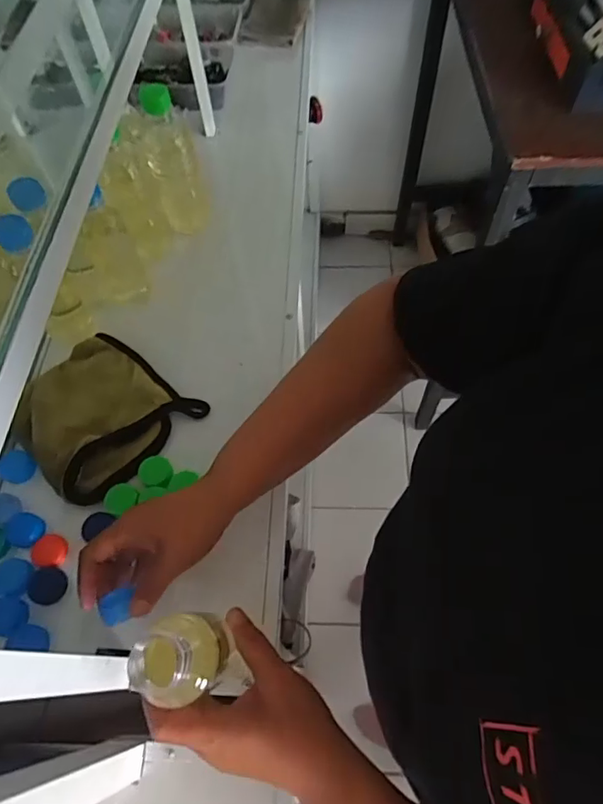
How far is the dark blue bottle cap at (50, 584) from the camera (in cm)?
45.1
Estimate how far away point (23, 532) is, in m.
0.468
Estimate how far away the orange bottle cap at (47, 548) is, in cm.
46.5
